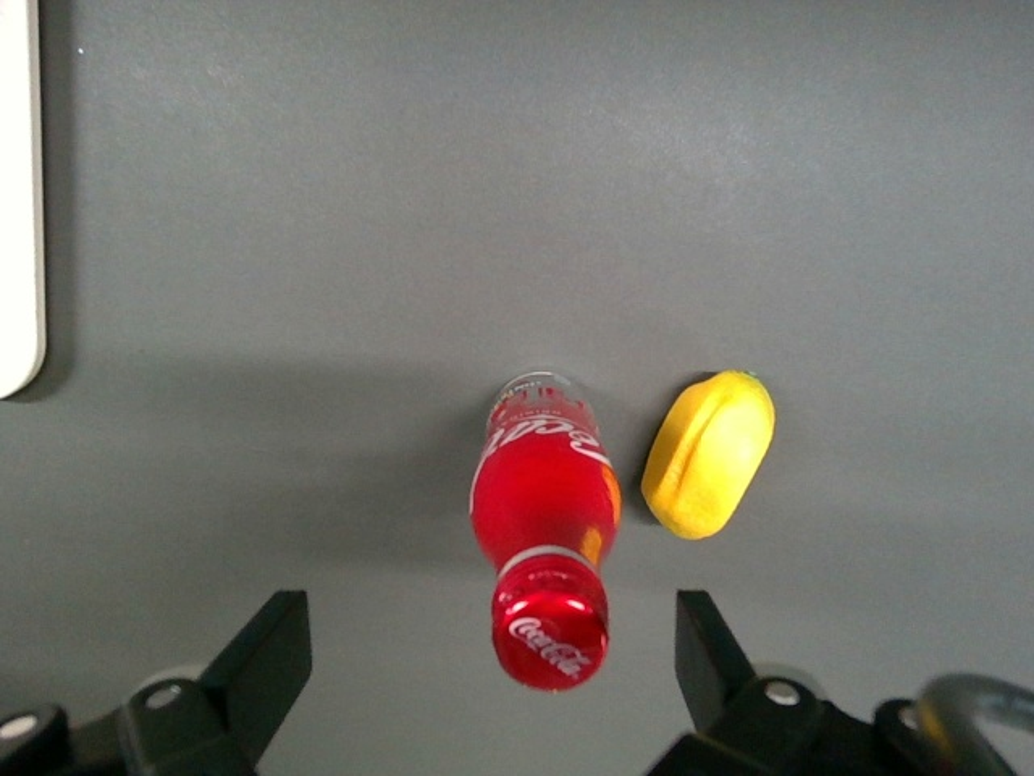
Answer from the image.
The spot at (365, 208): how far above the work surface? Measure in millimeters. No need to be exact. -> Its height is 0 mm.
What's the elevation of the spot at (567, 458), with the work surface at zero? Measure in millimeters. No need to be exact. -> Its height is 120 mm.
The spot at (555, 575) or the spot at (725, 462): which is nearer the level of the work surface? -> The spot at (725, 462) is lower.
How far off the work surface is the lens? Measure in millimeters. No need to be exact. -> It's 302 mm up.
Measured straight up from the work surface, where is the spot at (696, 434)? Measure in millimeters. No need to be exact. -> Its height is 39 mm.
